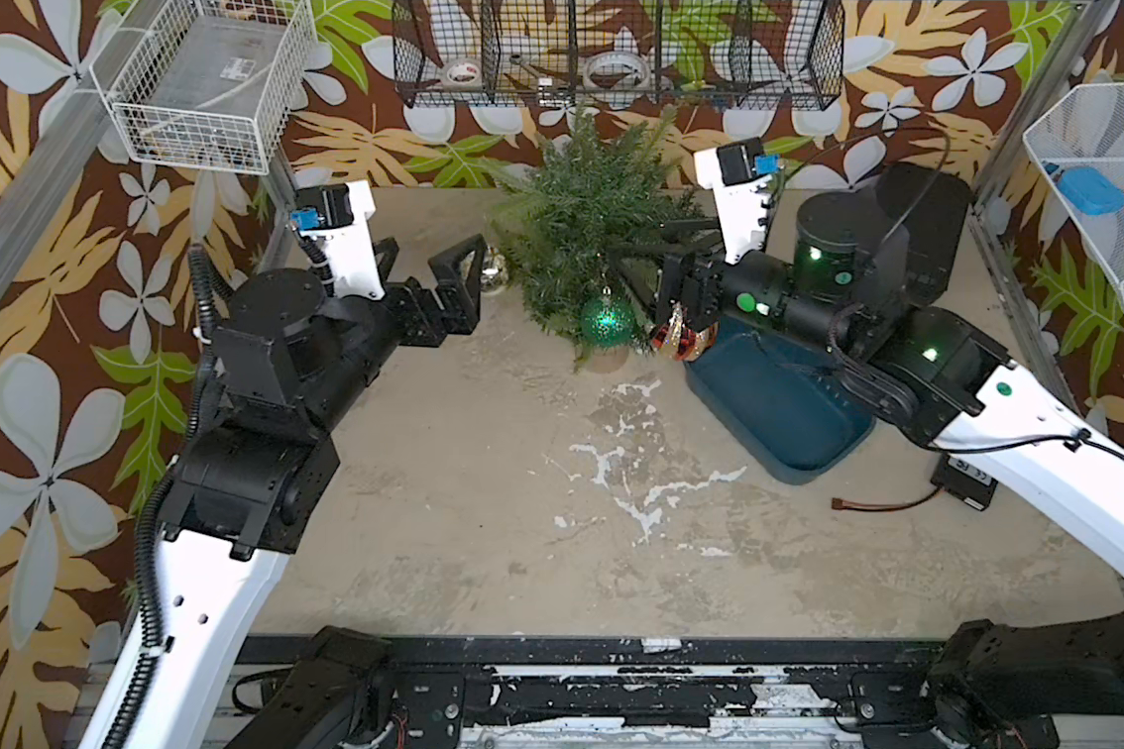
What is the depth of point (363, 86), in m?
1.10
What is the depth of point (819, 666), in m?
0.79
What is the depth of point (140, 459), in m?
0.87
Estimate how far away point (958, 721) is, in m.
0.66
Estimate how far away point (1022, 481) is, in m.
0.46
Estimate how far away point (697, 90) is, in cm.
97.9
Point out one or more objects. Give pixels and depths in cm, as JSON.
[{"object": "black base rail", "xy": [441, 695], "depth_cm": 76.4}, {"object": "blue object in basket", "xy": [1089, 189], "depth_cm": 87.7}, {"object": "white wire square basket", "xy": [210, 71], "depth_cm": 87.5}]
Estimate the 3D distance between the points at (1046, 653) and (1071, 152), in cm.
75.2
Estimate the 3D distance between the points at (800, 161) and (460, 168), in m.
0.57
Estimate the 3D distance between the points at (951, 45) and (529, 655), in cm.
98.6
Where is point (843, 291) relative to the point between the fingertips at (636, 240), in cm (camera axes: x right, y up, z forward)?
13.2, -4.1, -15.3
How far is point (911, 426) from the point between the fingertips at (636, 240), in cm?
26.8
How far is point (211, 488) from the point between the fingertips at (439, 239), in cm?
27.5
